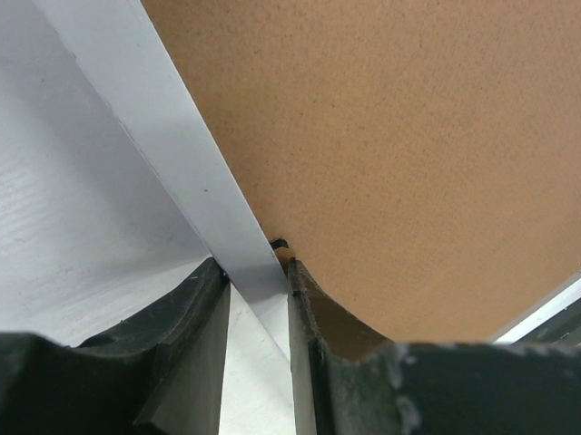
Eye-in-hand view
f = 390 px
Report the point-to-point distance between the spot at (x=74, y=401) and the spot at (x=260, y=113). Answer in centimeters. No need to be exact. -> 9 centimetres.
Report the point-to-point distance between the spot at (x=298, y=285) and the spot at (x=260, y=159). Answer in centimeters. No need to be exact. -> 4 centimetres.
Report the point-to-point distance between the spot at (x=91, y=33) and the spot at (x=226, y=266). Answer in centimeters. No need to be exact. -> 8 centimetres.
